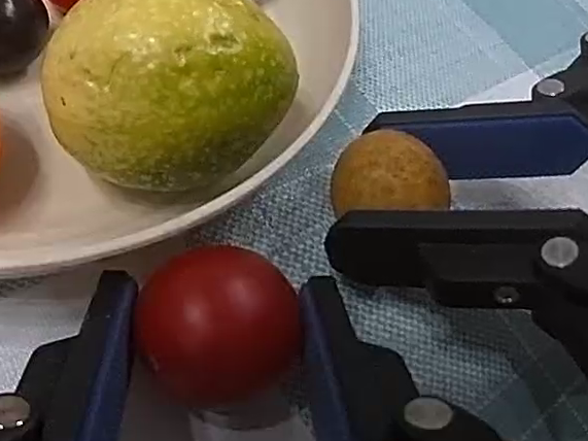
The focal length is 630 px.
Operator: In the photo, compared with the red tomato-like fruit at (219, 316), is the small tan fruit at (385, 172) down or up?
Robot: Up.
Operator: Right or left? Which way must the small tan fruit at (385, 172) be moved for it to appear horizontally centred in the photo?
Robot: Left.
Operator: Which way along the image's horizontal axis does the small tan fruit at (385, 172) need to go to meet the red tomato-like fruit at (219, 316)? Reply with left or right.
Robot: Left.
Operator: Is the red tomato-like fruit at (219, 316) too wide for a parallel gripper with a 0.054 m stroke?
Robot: No.
